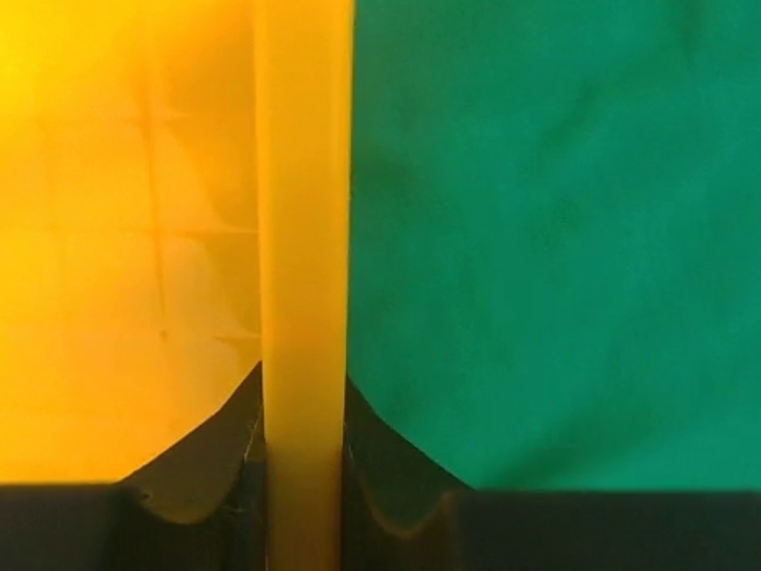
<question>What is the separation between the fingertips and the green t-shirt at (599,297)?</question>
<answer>0.072 meters.</answer>
